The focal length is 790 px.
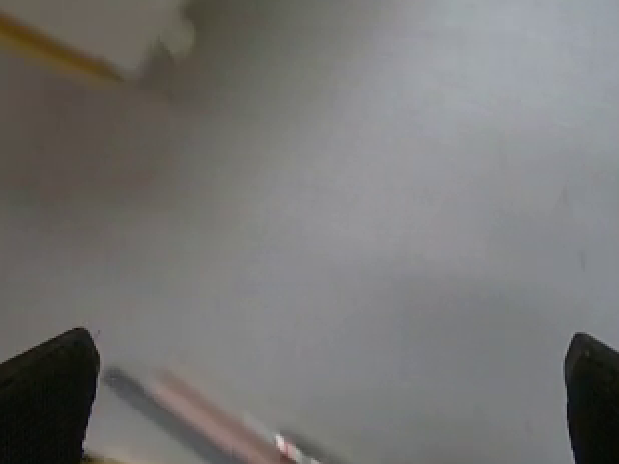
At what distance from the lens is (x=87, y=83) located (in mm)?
379

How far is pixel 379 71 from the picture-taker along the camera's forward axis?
13.68 inches

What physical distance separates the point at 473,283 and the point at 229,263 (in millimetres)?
111

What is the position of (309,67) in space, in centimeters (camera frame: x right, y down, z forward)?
(0.1, -7.4, 35.5)

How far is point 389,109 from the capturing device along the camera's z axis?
34.6 centimetres

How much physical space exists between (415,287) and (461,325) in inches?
1.03

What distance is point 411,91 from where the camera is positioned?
34.4 centimetres

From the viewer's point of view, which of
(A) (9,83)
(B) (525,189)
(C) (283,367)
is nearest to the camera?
(B) (525,189)

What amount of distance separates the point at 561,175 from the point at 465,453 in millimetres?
128

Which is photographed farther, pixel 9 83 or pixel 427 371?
pixel 9 83

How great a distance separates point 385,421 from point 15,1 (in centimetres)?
22.9

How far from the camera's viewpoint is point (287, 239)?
1.171 ft

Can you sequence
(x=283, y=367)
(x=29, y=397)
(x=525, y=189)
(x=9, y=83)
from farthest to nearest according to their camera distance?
(x=9, y=83) > (x=283, y=367) > (x=525, y=189) > (x=29, y=397)

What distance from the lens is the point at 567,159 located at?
328mm

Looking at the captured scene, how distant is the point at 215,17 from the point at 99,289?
13.8cm

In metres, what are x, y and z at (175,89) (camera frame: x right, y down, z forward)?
(-0.061, -0.066, 0.369)

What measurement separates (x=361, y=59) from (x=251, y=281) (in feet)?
0.36

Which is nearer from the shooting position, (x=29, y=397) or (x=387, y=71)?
(x=29, y=397)

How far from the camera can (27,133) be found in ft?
1.27

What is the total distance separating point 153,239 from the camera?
37.2cm

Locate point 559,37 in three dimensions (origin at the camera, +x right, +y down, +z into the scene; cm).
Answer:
(10.6, -8.3, 32.9)

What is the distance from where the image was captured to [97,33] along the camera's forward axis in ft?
0.78
